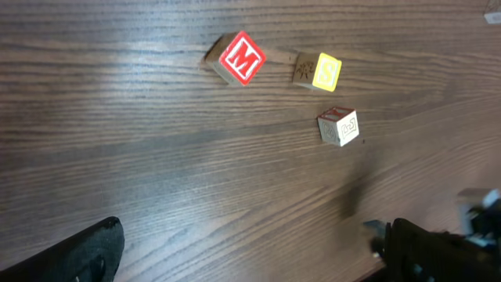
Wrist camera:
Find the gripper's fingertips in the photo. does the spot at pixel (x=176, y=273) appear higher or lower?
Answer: lower
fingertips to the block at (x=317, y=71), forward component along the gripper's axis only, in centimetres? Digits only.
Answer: 16.4
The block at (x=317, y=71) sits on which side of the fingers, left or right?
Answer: right
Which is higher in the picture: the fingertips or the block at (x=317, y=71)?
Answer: the block at (x=317, y=71)
